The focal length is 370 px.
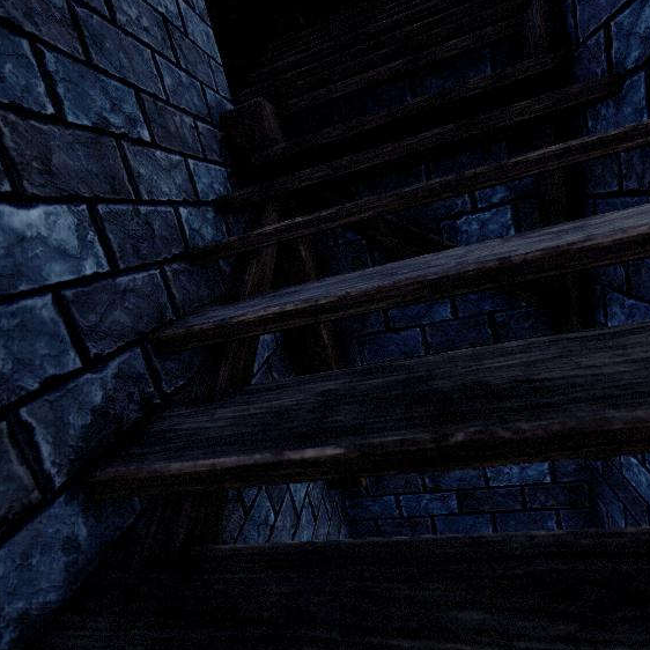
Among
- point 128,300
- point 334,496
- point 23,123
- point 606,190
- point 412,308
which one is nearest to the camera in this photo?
point 23,123

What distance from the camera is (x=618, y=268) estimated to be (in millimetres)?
1482

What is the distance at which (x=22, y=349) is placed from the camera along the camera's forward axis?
2.22 ft

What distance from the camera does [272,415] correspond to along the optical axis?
0.79 meters

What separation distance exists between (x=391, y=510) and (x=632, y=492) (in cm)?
134

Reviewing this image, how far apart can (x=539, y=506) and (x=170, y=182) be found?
271cm

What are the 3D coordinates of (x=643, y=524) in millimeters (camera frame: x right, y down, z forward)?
(1426, 891, 1761)

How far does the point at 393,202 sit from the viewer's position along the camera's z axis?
1.11 m

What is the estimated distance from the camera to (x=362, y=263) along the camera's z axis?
83.4 inches

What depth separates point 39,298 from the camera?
73 centimetres

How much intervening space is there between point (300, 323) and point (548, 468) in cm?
214

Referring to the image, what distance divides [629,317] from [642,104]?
76cm

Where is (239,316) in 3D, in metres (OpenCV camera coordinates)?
(-0.22, -0.02, 0.95)

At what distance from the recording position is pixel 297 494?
1849mm

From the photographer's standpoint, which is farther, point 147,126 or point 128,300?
point 147,126

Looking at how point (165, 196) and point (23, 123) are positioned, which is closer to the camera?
point (23, 123)

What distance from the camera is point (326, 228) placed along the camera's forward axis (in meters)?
1.16

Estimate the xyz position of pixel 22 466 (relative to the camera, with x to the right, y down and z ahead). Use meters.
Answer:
(-0.54, 0.25, 0.65)

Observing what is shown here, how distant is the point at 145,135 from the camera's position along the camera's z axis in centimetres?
116

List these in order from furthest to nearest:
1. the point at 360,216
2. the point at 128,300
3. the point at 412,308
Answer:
the point at 412,308 > the point at 360,216 > the point at 128,300

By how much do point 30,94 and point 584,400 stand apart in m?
1.24

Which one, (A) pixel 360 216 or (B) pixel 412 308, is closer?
(A) pixel 360 216

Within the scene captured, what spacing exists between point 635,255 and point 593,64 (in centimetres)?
104
